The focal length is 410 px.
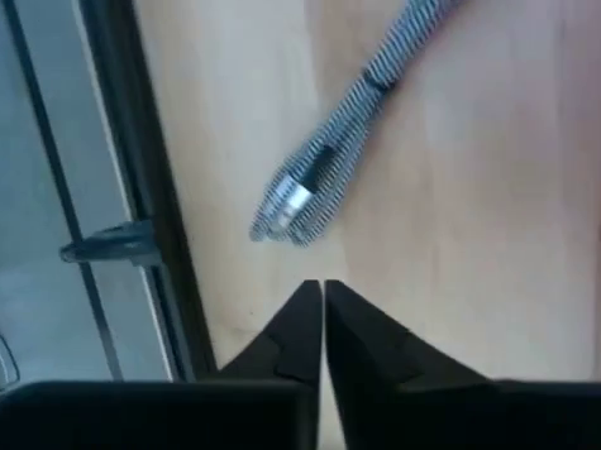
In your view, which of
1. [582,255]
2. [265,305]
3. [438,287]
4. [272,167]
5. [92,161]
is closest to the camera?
[582,255]

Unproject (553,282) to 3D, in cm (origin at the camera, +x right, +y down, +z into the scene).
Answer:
(9.7, 2.2, 16.0)

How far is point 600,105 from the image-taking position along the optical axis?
140 mm

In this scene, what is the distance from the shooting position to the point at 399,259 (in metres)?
0.185

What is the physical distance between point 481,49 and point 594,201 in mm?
67

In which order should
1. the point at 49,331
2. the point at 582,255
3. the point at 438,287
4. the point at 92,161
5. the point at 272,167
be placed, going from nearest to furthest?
the point at 582,255 < the point at 438,287 < the point at 272,167 < the point at 92,161 < the point at 49,331

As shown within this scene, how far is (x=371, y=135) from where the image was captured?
176 millimetres

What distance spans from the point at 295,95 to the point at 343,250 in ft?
0.246

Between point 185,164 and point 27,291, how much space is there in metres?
2.272

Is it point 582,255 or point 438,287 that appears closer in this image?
point 582,255

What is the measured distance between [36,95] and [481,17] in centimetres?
188.9

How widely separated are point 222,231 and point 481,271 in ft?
0.427

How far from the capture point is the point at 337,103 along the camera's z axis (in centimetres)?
17.9

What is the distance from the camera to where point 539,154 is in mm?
151

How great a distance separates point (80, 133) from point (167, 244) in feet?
5.134

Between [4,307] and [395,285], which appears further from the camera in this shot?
[4,307]

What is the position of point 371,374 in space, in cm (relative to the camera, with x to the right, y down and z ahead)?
(1.1, 2.4, 6.5)

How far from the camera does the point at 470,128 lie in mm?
159

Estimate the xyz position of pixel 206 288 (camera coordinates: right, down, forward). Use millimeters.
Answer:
(-55, 38, 239)

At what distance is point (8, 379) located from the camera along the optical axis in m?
2.394

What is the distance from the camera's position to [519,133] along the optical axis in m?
0.153

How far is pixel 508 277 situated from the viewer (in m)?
0.167
